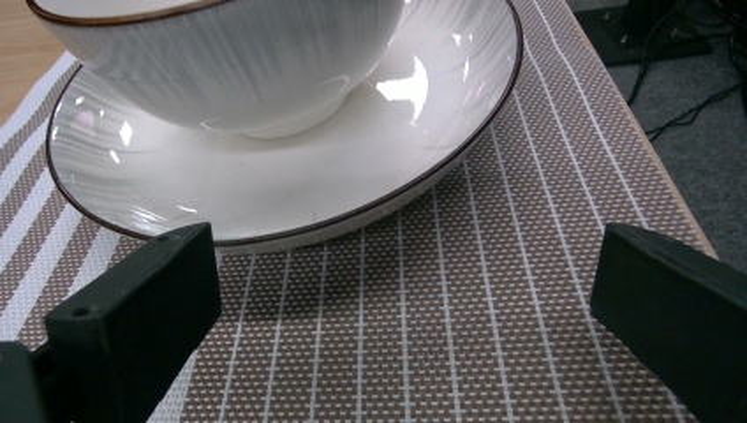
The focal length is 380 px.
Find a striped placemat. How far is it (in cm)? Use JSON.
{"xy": [441, 335], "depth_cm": 10.9}
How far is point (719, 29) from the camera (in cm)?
115.1
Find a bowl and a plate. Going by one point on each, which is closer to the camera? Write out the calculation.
Bowl: pixel (219, 60), depth ≈ 9.2 cm
Plate: pixel (265, 189), depth ≈ 14.4 cm
Depths: 9.2 < 14.4
Closer: bowl
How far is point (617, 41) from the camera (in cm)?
118.6
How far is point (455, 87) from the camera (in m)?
0.154
